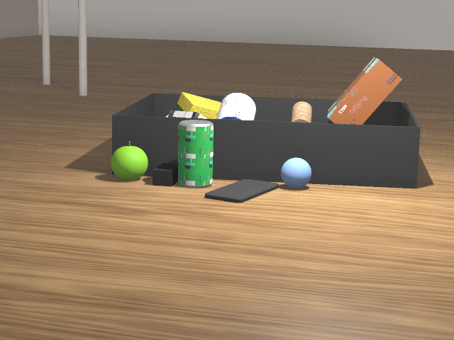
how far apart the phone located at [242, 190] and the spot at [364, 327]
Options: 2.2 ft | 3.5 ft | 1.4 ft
2.2 ft
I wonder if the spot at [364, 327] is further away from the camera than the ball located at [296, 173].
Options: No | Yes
No
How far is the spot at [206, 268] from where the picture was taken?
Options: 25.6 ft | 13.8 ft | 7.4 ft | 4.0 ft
4.0 ft
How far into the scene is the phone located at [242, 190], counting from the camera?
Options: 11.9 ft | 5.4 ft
5.4 ft
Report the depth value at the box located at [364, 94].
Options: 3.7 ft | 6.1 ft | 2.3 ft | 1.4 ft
6.1 ft
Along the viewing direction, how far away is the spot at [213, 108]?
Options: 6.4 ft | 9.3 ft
6.4 ft
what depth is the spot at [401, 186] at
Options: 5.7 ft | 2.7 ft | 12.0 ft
5.7 ft
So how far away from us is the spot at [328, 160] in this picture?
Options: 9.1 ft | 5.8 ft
5.8 ft
